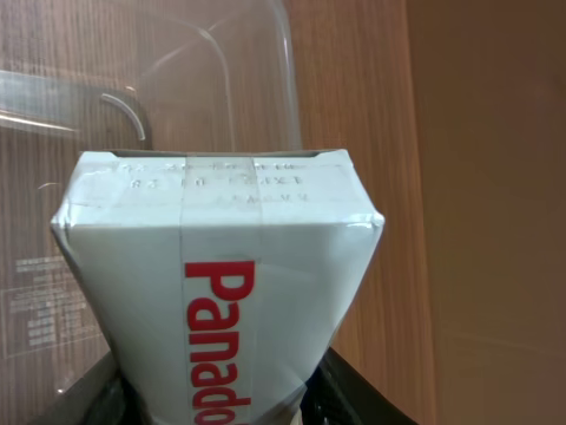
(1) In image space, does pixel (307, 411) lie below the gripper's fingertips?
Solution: Yes.
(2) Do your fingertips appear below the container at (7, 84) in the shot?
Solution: Yes.
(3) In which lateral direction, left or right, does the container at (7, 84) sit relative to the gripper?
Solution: Left.
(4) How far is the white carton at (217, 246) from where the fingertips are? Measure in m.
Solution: 0.046 metres.
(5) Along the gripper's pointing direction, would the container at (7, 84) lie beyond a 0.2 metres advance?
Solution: No.
